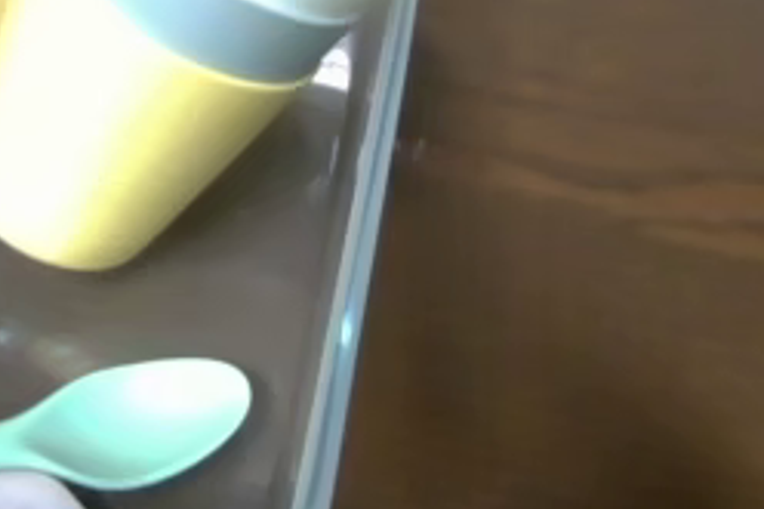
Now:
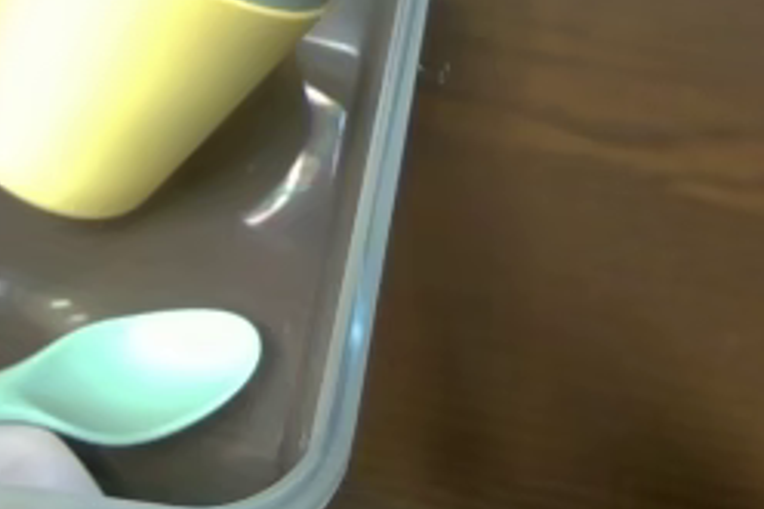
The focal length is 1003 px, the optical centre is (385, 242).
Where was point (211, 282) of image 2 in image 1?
[205, 329]
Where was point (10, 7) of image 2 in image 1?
[15, 81]
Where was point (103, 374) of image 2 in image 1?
[102, 423]
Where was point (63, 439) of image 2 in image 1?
[65, 485]
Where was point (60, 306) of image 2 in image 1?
[63, 353]
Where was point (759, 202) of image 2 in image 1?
[729, 244]
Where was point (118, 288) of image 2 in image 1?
[118, 335]
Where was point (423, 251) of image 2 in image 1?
[407, 296]
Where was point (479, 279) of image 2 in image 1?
[459, 323]
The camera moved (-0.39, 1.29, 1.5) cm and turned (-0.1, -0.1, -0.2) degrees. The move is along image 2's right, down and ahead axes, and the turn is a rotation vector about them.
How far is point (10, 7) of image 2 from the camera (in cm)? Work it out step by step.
Match in image 1: (15, 81)
Lens distortion: small
Without the rotation = (15, 81) rotated by (0.1, 0.1, 0.2) degrees = (17, 78)
Parallax in y = 78 - 7 = 71 px
Pixels from centre = 78 - 242 = -164 px
Depth = (focal length × move down - pixels from centre × move ahead) / parallax = (1003 × 1.29 - (-164) × 1.5) / 71 = (1293.87 - (-246)) / 71 = 1539.87 / 71 = 21.7 cm
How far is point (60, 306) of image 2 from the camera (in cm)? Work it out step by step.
Match in image 1: (63, 353)
Lens distortion: small
Without the rotation = (63, 353) rotated by (0.1, 0.1, 0.2) degrees = (65, 350)
Parallax in y = 350 - 306 = 44 px
Pixels from centre = 350 - 242 = 108 px
Depth = (focal length × move down - pixels from centre × move ahead) / parallax = (1003 × 1.29 - 108 × 1.5) / 44 = (1293.87 - 162) / 44 = 1131.87 / 44 = 25.7 cm
